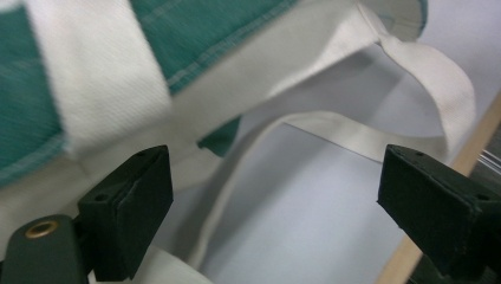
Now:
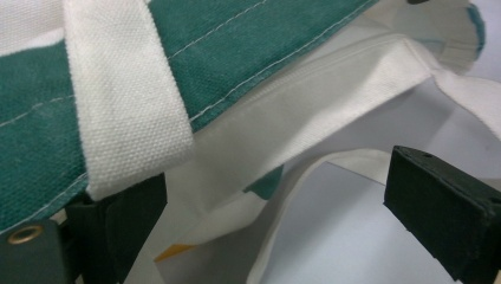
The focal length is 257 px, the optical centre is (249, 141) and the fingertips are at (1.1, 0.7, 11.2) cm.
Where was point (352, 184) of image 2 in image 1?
[309, 144]
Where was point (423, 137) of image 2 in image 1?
[373, 103]
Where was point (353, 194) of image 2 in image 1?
[309, 153]
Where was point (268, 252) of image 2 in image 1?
[223, 206]
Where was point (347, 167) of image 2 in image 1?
[304, 128]
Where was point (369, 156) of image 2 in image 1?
[325, 118]
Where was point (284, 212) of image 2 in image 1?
[239, 169]
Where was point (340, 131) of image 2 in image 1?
[295, 89]
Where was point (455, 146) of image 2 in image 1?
[400, 112]
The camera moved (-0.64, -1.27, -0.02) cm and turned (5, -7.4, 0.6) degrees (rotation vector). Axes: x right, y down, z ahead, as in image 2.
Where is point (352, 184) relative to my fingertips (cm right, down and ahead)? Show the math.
Same point in image 1: (309, 144)
Lens distortion: small
Without the rotation = (309, 144) rotated by (-5, 7.4, -0.6) degrees = (346, 166)
Shift in y = 166 - 184 = -18 px
Pixels from centre = 166 - 141 = 25 px
Depth = (focal length * move down - pixels from centre * move ahead) / shift = (257 * (-1.27) - 25 * (-0.02)) / (-18) = (-326.39 - (-0.5)) / (-18) = -325.89 / (-18) = 18.1 cm
Right of the camera = (x - centre x) * depth / focal length = (352 - 249) * 18.1 / 257 = 7.3 cm
Down from the camera = (y - centre y) * depth / focal length = (184 - 141) * 18.1 / 257 = 3.0 cm
From the fingertips = (right, down, depth) - fingertips = (7.3, 3.0, 18.1) - (1.1, 0.7, 11.2) = (6.2, 2.3, 6.9) cm
If I closed now, would that point be between the fingertips? no
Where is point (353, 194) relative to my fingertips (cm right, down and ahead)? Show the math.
Same point in image 1: (309, 153)
Lens distortion: small
Without the rotation = (309, 153) rotated by (-5, 7.4, -0.6) degrees = (346, 176)
Shift in y = 176 - 194 = -18 px
Pixels from centre = 176 - 141 = 35 px
Depth = (focal length * move down - pixels from centre * move ahead) / shift = (257 * (-1.27) - 35 * (-0.02)) / (-18) = (-326.39 - (-0.7)) / (-18) = -325.69 / (-18) = 18.1 cm
Right of the camera = (x - centre x) * depth / focal length = (353 - 249) * 18.1 / 257 = 7.3 cm
Down from the camera = (y - centre y) * depth / focal length = (194 - 141) * 18.1 / 257 = 3.7 cm
From the fingertips = (right, down, depth) - fingertips = (7.3, 3.7, 18.1) - (1.1, 0.7, 11.2) = (6.2, 3.0, 6.9) cm
If I closed now, would that point be between the fingertips? no
